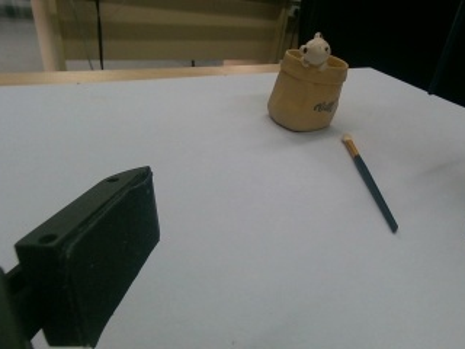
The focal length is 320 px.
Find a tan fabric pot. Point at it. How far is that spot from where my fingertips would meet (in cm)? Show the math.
Where the fingertips would meet: pixel (308, 180), depth ≈ 11.2 cm
Tan fabric pot: pixel (302, 103), depth ≈ 34.7 cm
Forward = object depth - fingertip depth = 34.7 - 11.2 = 23.5 cm
Right of the fingertips ≈ 1.5 cm
Down from the fingertips ≈ -8.0 cm
Distance = sqrt(forward^2 + right^2 + down^2) = sqrt(23.5^2 + 1.5^2 + (-8.0)^2) = 24.9 cm
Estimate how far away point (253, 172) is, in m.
0.282
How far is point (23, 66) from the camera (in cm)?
194.6
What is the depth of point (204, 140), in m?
0.311
